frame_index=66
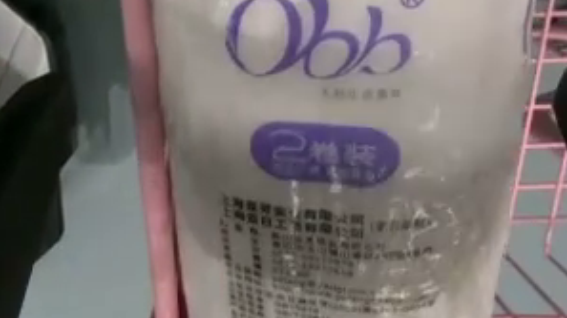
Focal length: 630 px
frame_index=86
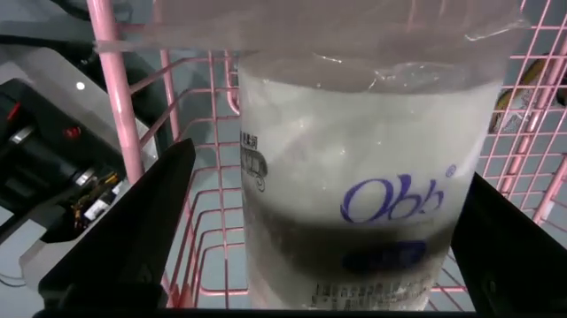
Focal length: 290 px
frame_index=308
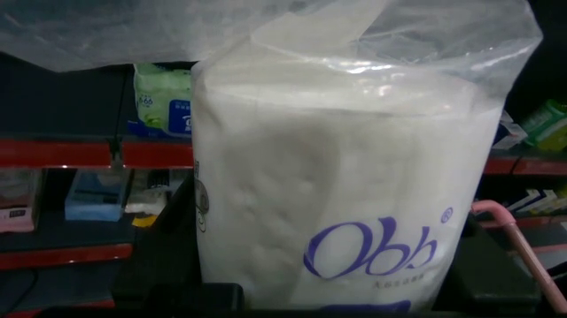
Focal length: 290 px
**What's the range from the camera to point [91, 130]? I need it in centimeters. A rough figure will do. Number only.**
38

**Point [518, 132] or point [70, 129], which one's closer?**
point [70, 129]

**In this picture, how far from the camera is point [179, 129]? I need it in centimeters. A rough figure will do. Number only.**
38

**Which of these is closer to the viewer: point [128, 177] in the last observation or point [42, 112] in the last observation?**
point [42, 112] in the last observation

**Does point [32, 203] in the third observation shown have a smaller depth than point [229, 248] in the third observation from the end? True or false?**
False.

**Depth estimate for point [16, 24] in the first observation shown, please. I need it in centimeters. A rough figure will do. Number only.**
58

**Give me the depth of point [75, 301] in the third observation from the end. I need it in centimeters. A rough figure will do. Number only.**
99

